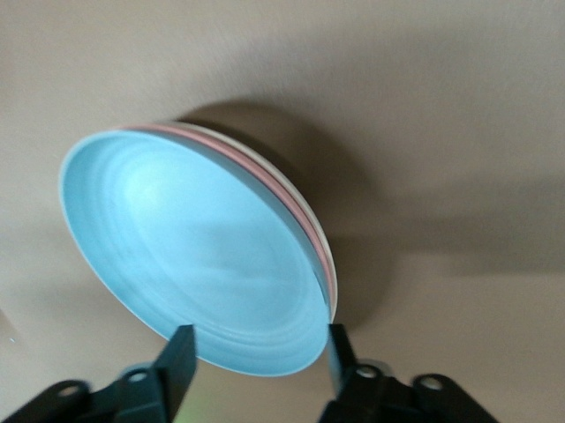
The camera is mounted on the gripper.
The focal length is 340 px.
Compare the depth of pixel 274,332 and the beige plate located at 320,233. Which is farther?
Answer: pixel 274,332
